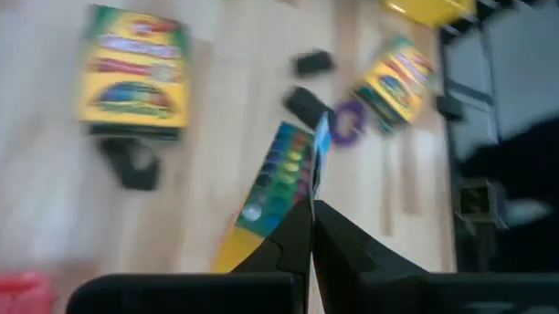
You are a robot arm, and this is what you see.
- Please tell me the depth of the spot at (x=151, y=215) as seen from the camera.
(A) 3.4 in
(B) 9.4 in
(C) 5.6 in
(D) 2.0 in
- B
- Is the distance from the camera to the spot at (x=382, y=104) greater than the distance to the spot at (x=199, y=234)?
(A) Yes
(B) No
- A
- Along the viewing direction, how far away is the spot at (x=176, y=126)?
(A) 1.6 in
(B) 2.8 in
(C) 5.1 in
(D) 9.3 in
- D
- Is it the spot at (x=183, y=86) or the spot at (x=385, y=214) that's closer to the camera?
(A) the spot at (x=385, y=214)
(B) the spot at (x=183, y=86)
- B
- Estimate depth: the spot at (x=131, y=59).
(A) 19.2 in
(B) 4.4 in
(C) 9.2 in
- C
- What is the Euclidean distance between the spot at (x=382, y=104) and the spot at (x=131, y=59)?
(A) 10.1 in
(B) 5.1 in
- A
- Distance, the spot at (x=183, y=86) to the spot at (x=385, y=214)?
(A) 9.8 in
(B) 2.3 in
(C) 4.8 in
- A
